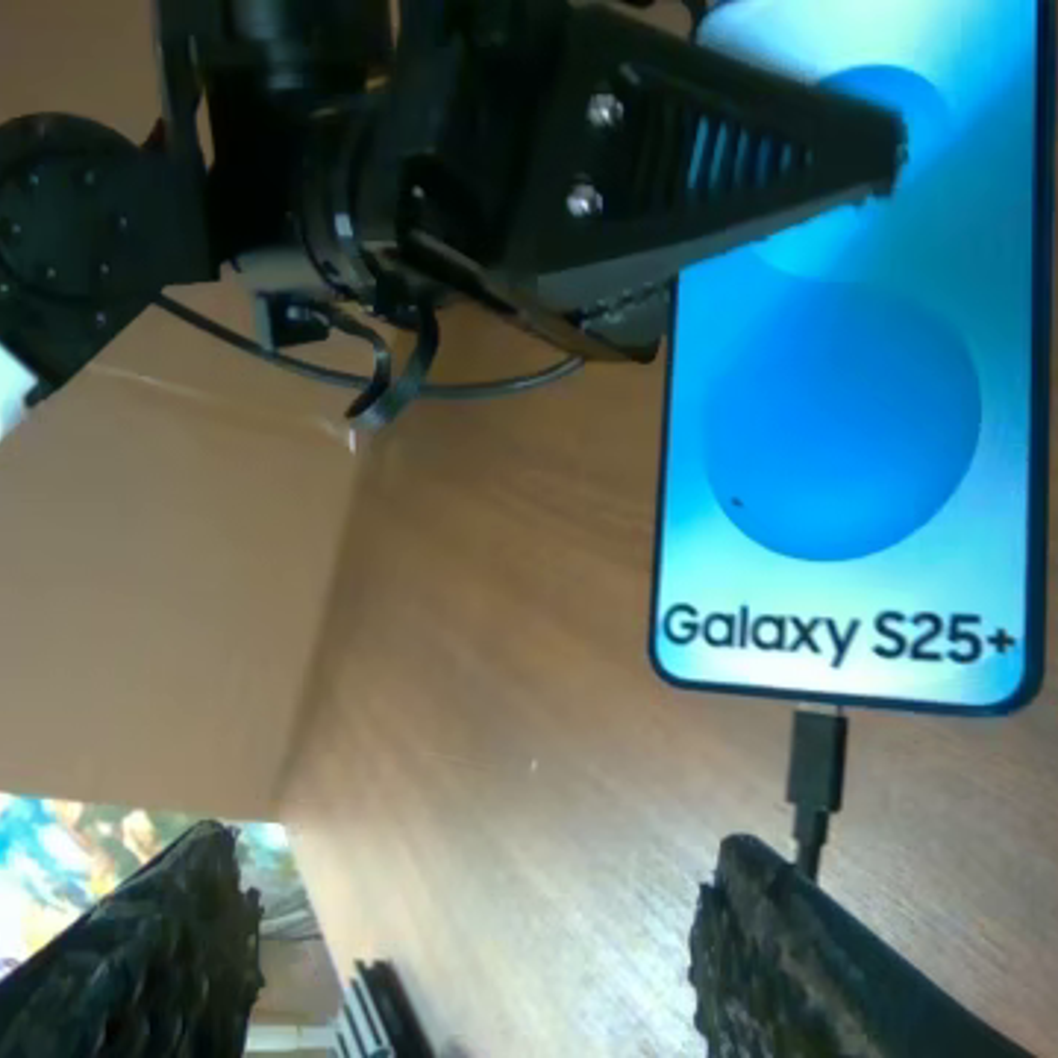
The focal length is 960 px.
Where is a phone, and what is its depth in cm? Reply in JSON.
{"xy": [853, 445], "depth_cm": 18.2}
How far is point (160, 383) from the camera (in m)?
0.861
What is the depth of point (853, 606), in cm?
17.7
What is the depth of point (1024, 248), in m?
0.168
